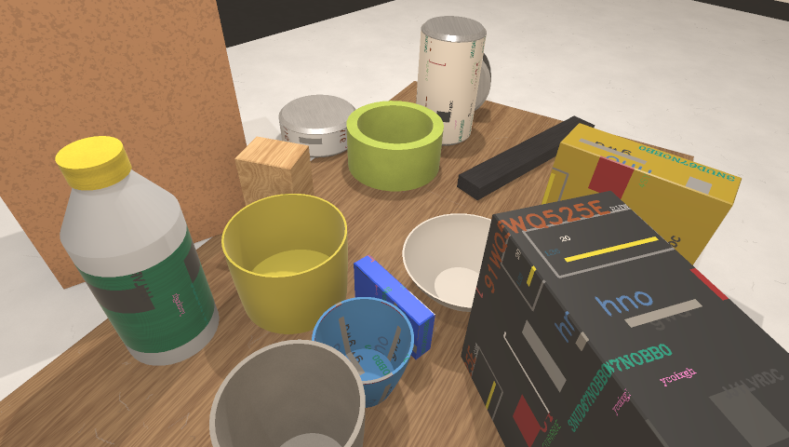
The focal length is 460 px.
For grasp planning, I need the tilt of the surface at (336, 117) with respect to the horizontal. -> approx. 0 degrees
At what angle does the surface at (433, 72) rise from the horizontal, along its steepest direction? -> approx. 90 degrees
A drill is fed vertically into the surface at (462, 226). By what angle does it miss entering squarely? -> approx. 58 degrees
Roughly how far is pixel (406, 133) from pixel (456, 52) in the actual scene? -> approx. 0.102 meters
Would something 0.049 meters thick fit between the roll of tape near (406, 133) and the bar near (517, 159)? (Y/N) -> N
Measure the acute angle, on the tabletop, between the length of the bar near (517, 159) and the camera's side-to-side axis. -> approx. 40 degrees
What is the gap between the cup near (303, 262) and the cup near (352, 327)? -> approx. 0.021 meters
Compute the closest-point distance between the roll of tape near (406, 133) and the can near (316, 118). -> approx. 0.004 meters
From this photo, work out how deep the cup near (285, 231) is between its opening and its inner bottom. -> approx. 0.056 meters
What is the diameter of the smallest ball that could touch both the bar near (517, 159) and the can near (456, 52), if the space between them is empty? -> approx. 0.052 meters
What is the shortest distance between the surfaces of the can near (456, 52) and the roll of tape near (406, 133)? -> approx. 0.007 meters
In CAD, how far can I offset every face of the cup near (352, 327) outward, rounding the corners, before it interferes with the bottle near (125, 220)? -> approx. 0.082 meters
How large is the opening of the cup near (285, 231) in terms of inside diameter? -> approx. 0.081 meters
